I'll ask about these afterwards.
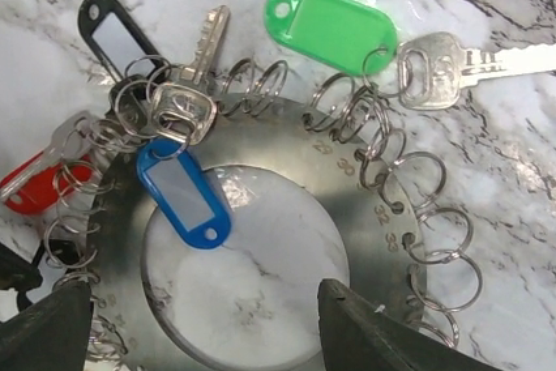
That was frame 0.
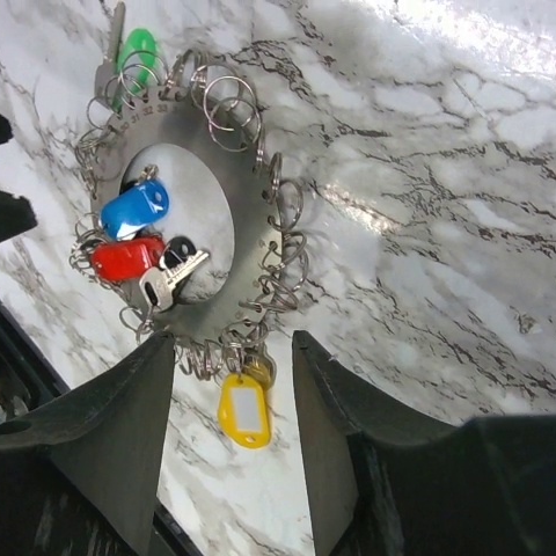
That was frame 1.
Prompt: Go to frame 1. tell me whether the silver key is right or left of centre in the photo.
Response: Left

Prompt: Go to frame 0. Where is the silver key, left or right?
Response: Right

